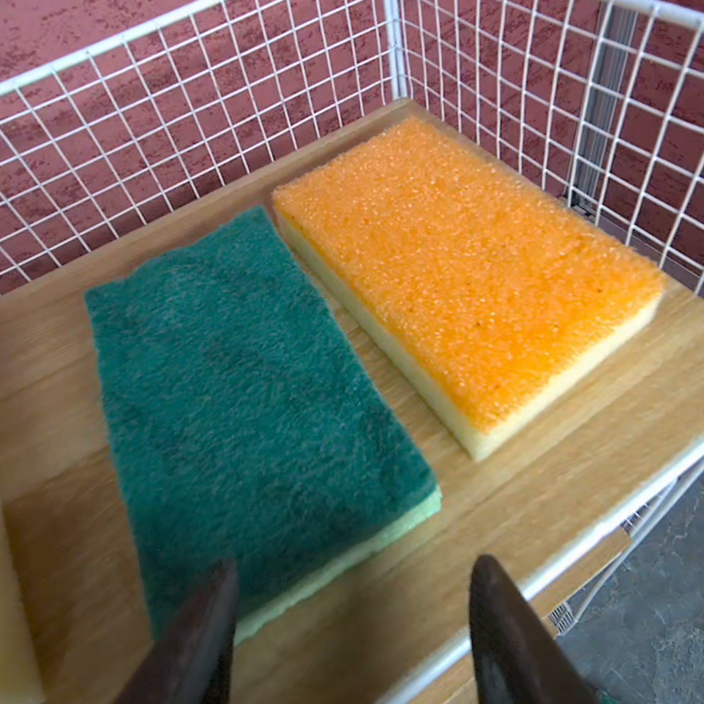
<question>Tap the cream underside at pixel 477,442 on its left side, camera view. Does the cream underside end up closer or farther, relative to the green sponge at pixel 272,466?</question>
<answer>farther</answer>
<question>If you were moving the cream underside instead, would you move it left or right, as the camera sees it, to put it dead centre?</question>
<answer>left</answer>
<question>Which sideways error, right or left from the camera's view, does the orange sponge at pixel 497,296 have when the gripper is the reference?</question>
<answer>right</answer>
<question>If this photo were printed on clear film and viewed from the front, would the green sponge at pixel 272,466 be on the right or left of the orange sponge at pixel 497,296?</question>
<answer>left</answer>
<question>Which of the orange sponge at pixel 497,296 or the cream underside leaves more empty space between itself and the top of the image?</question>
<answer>the cream underside</answer>
